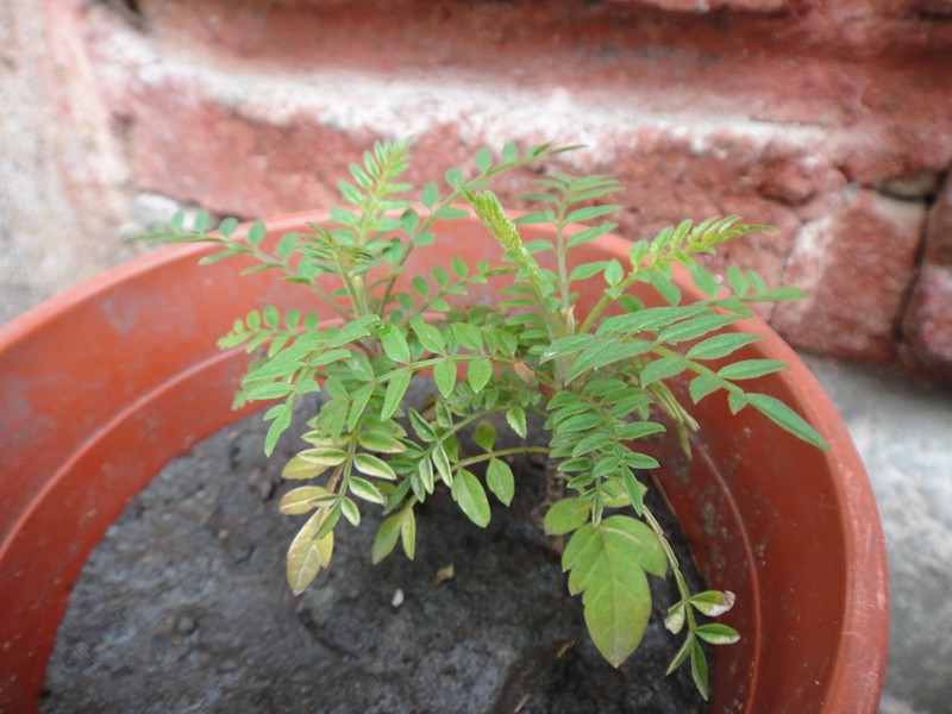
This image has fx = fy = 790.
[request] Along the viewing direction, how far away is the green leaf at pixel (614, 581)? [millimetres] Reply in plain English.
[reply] Depth: 175 mm.
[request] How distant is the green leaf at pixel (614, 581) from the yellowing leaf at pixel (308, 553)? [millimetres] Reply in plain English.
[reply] Best guess: 85 mm.
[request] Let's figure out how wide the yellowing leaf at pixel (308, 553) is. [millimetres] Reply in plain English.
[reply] It measures about 11 mm.
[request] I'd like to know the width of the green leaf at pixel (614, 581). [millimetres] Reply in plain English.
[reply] Just about 22 mm.
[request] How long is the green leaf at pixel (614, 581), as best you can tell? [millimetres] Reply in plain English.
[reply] Roughly 33 mm.
